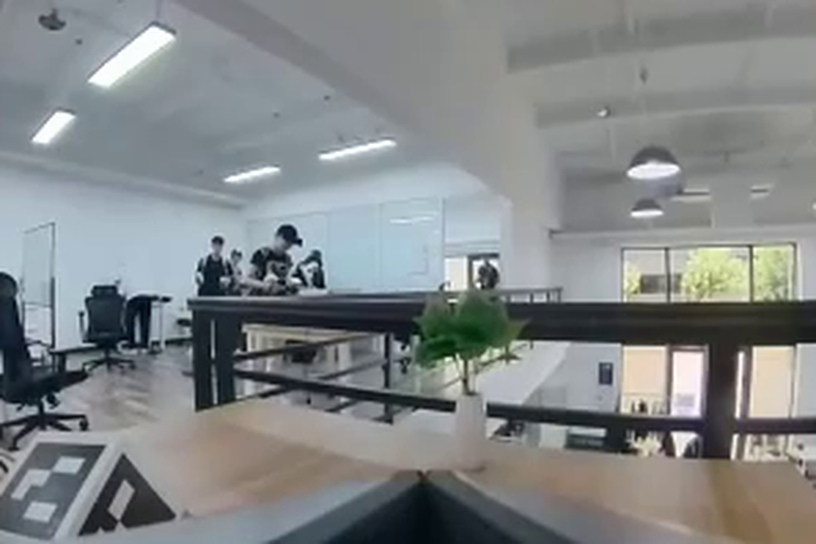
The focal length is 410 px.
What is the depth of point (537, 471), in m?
0.61
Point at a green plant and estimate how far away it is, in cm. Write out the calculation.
Position in the image: (471, 333)
Edge pixels: (452, 362), (489, 298)
Apparent span = √((489 − 452)² + (362 − 298)²) = 74 px
Actual span ≈ 10.7 cm
Depth = focal length × actual span ÷ apparent span = 410 × 10.7 ÷ 74 = 59.3 cm
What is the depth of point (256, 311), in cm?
121.3
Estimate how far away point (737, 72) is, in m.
3.66
